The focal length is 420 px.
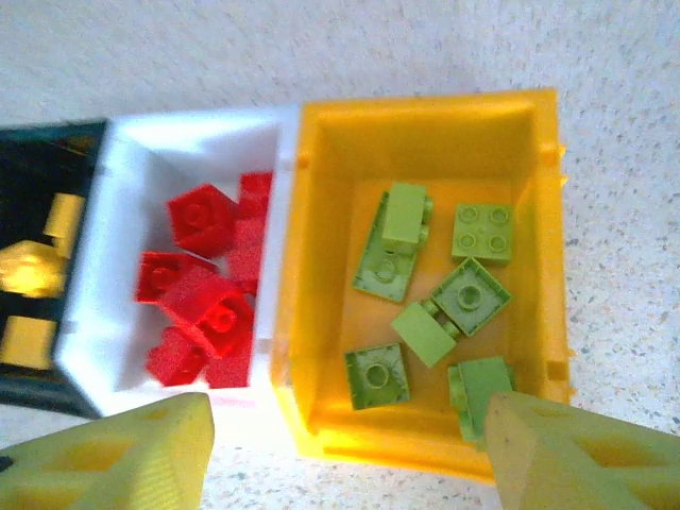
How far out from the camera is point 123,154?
0.792ft

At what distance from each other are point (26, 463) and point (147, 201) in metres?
0.225

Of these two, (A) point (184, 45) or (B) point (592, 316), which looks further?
(A) point (184, 45)

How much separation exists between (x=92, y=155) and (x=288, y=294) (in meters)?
0.153

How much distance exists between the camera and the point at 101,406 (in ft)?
0.781

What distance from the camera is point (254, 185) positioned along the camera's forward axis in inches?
10.61

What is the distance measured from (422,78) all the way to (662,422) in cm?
24.7

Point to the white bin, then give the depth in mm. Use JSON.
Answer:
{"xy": [170, 142], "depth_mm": 249}

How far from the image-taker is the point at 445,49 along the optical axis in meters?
0.289

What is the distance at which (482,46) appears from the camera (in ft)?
0.926

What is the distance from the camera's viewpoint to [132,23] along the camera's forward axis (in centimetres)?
37.5

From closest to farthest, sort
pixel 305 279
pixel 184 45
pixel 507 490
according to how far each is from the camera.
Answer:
pixel 507 490 < pixel 305 279 < pixel 184 45

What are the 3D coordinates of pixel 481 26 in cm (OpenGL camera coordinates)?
(9.7, 16.2, -28.6)

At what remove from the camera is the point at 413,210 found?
0.715ft

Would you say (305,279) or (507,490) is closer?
(507,490)

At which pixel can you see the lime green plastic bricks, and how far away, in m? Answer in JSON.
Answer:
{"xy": [468, 296], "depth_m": 0.227}

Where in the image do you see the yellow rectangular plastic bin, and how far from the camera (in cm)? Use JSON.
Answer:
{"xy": [425, 117], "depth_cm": 19.8}

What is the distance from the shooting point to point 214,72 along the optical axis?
337 millimetres

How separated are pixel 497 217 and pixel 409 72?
130mm

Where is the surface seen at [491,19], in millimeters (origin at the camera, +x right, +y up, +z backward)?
(104, 166, -285)
